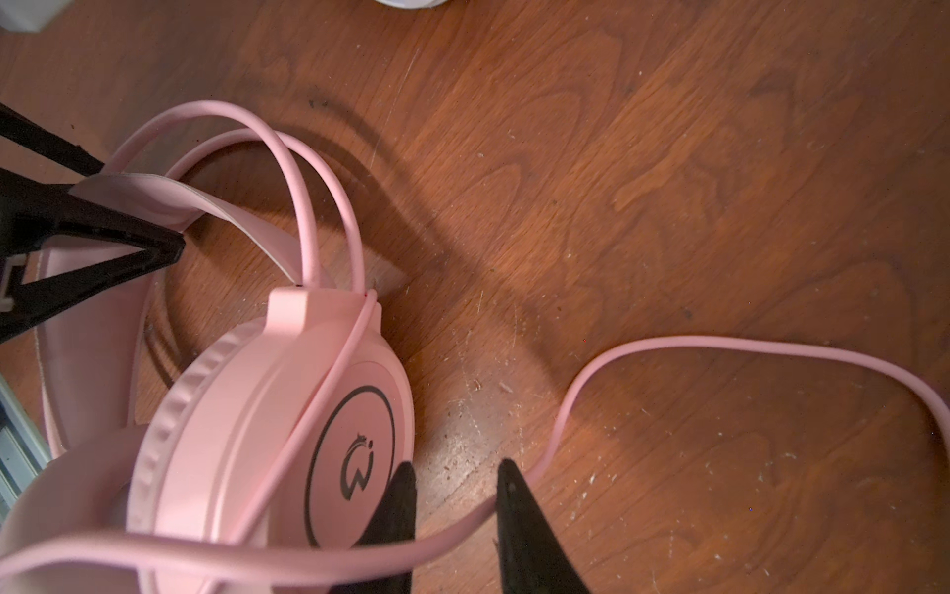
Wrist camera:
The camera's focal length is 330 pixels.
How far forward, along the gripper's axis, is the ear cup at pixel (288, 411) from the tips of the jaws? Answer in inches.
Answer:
Around 0.3 inches
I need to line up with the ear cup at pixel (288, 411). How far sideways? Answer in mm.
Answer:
45 millimeters left
